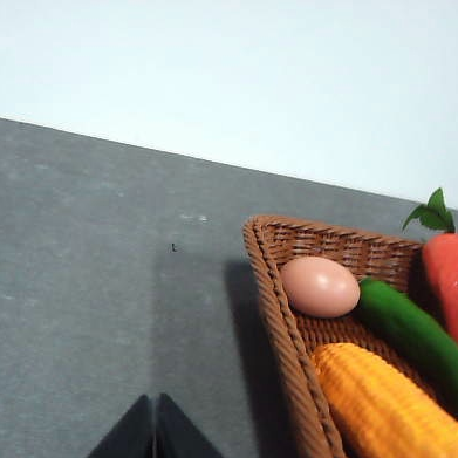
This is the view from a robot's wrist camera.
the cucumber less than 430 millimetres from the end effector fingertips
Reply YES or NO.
YES
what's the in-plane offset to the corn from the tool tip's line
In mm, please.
right 119 millimetres; down 82 millimetres
